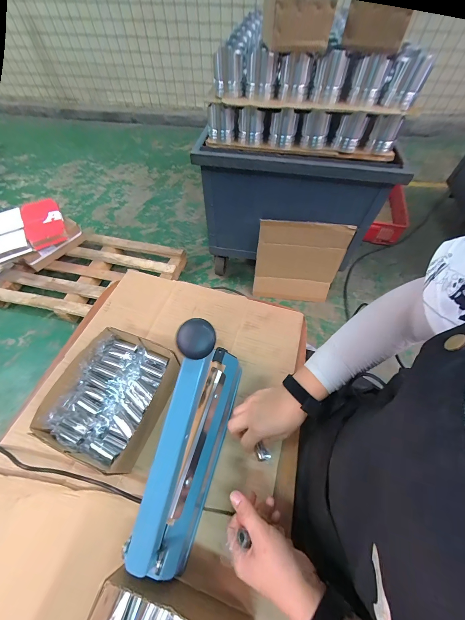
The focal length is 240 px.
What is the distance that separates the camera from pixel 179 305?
1.919 feet

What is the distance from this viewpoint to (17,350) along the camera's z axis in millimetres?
1113

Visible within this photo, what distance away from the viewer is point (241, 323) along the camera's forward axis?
1.822 feet

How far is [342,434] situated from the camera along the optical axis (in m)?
0.364

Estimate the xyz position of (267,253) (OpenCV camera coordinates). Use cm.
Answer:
(16.3, -26.3, 112.1)

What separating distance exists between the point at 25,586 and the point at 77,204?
2038mm

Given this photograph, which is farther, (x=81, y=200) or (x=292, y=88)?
(x=81, y=200)

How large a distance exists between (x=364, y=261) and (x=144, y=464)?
150.2cm

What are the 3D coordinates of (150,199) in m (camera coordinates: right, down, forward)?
(-0.618, -0.827, 1.814)

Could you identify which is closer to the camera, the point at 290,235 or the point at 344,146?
the point at 344,146

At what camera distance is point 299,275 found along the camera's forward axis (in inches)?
47.09

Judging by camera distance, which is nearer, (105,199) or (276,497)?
(276,497)

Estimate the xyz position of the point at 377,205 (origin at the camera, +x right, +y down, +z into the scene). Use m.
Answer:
(0.536, -0.388, 0.895)

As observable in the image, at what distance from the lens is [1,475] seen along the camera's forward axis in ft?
1.265

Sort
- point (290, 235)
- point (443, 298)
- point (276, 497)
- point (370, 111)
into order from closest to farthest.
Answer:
point (443, 298), point (276, 497), point (370, 111), point (290, 235)

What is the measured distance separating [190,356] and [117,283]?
18.46 inches

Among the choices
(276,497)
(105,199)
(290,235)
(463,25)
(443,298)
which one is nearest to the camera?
(463,25)

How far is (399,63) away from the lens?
0.631 metres

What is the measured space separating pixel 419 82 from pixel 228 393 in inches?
35.80

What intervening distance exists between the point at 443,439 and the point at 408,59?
36.37 inches

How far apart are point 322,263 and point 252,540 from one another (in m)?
1.053

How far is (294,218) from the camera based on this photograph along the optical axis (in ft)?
3.348

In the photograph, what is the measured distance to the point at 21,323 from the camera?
3.894 feet
